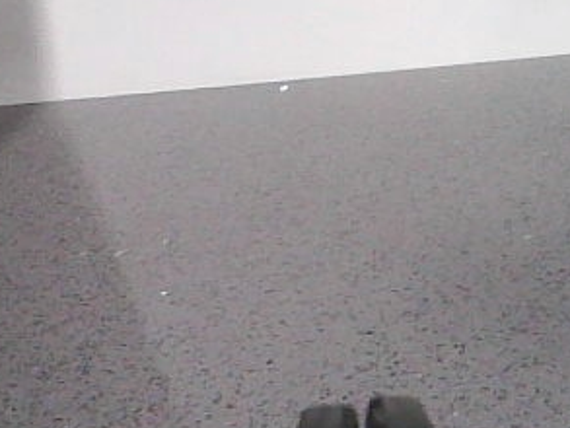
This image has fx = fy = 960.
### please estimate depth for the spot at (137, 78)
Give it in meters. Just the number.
0.679

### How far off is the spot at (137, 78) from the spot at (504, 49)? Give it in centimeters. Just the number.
25.5

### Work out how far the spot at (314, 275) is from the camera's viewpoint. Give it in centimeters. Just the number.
39.1

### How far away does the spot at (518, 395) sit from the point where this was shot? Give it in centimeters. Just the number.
30.0

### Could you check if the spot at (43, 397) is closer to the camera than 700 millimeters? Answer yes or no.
yes

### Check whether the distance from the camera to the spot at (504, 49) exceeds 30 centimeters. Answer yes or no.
yes

